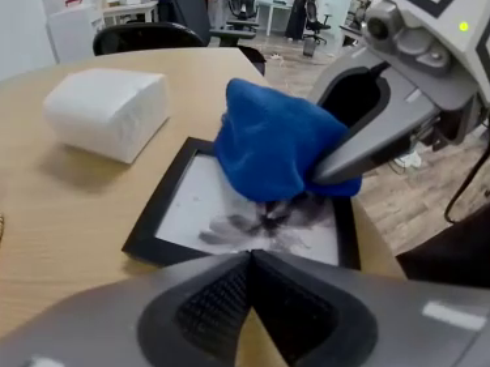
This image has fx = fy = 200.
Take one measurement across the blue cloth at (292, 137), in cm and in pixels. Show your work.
Physical size: about 7.2 cm
Edges: (278, 201), (301, 99)
Size in the image = sqrt((301 - 278)^2 + (201 - 99)^2) = 105 px
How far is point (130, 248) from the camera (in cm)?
10.6
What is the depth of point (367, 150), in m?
0.114
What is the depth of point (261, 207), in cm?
14.3
